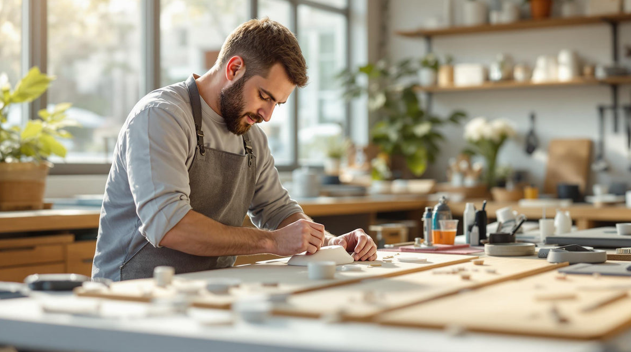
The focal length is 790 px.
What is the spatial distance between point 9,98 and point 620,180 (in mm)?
4095

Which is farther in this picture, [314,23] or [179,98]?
[314,23]

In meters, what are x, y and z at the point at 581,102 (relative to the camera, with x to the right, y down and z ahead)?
(1.92, -0.53, 5.68)

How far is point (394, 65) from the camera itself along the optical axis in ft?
20.7

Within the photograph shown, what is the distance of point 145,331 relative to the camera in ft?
3.64

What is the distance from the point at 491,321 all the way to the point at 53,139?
260 centimetres

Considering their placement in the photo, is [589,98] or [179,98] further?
[589,98]

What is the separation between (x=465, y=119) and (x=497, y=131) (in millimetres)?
596

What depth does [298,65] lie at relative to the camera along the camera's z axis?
2.15 m

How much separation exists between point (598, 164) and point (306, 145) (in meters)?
2.13

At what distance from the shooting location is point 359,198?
481 centimetres

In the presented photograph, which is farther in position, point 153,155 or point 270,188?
point 270,188

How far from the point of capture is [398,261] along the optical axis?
2.04 m

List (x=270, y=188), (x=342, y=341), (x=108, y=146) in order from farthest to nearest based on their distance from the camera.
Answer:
(x=108, y=146)
(x=270, y=188)
(x=342, y=341)

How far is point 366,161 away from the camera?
19.1 ft

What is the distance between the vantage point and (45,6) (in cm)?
398

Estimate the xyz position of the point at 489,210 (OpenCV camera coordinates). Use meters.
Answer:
(1.09, 0.22, 4.96)

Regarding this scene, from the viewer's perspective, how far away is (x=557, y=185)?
5397mm

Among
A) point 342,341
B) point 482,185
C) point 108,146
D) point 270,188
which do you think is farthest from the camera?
point 482,185

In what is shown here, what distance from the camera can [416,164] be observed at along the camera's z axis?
5877 millimetres

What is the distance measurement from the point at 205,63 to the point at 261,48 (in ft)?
9.99

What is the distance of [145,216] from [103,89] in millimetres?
2760

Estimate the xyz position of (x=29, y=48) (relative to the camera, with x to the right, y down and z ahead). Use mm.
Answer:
(-1422, -635, 3942)
